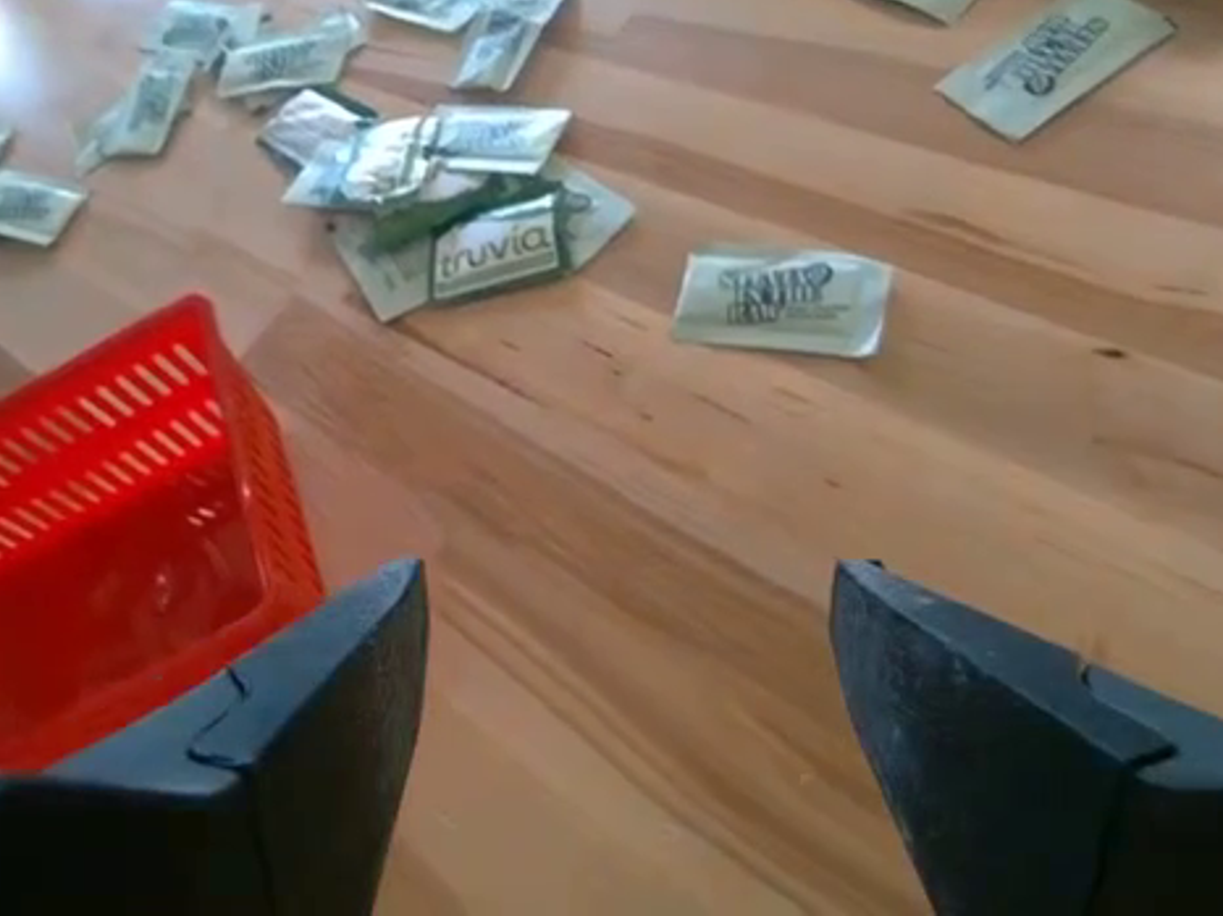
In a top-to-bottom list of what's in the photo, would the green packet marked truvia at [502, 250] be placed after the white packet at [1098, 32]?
Yes.
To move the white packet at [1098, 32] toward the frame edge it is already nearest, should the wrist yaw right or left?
Left.
